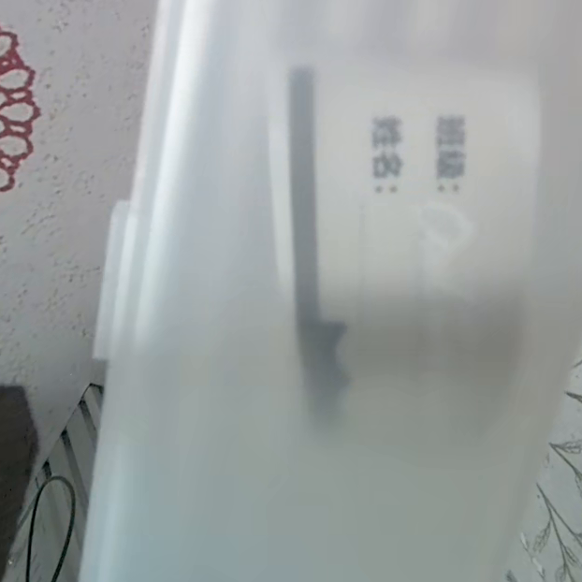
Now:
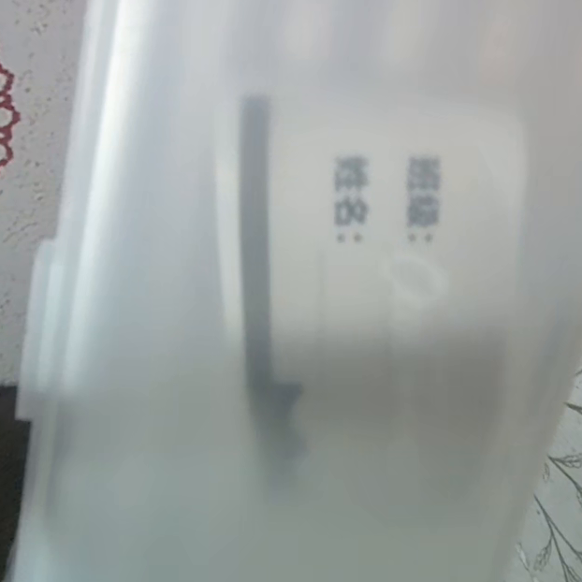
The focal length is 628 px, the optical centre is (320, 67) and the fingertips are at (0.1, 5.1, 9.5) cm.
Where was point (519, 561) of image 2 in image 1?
[520, 543]
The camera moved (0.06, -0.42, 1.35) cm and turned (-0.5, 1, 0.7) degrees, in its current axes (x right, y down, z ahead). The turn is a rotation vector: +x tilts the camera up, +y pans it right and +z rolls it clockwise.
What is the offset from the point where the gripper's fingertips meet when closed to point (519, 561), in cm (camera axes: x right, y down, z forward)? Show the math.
Match in image 1: (520, 543)
Lens distortion: small
Without the rotation = (520, 543) rotated by (0.5, -1, -0.7) degrees = (512, 530)
Parallax in y = 530 - 561 = -31 px
Pixels from centre = 530 - 67 = 463 px
Depth = (focal length · move down - pixels from centre · move ahead) / parallax = (628 · (-0.42) - 463 · 1.35) / (-31) = (-263.76 - 625.05) / (-31) = -888.81 / (-31) = 28.7 cm
Right of the camera ≈ 9.1 cm
Down from the camera ≈ 21.1 cm
Offset = (right, down, depth) - fingertips = (9.1, 21.1, 28.7) - (0.1, 5.1, 9.5) = (9.0, 16.0, 19.2) cm
If I closed now, would that point be between the fingertips? no
